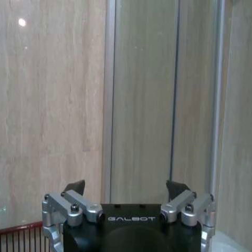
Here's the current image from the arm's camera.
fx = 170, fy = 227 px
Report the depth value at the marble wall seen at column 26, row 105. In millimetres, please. 621 millimetres, roughly.
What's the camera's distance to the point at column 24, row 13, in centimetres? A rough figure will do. That's 60 centimetres.
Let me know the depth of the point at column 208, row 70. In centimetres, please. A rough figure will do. 39 centimetres, roughly.
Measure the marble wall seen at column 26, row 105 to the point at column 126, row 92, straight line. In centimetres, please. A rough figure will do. Estimated: 37 centimetres.
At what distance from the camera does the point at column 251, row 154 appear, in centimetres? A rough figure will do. 102 centimetres or so.
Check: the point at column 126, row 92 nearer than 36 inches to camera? yes
